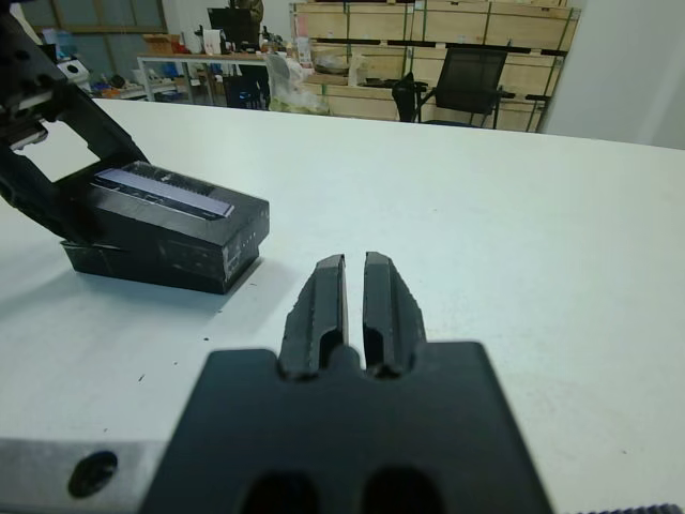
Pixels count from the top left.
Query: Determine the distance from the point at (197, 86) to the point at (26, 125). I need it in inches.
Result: approximately 171.1 in
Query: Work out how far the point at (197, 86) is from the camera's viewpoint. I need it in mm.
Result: approximately 3643 mm
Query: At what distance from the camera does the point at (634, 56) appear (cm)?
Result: approximately 186.9 cm
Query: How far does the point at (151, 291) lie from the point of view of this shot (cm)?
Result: approximately 19.3 cm
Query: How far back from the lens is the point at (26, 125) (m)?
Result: approximately 0.183 m
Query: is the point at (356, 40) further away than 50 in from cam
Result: yep
